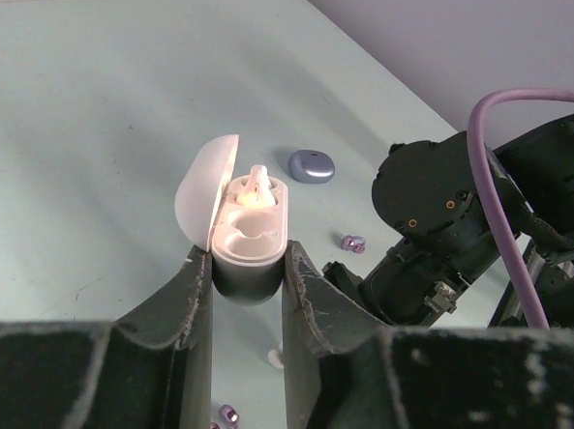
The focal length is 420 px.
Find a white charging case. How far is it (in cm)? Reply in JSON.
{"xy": [239, 231], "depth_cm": 13.2}
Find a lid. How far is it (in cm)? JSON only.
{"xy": [205, 182], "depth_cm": 13.5}
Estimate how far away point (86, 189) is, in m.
0.415
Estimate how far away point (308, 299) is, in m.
0.092
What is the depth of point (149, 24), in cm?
62.6
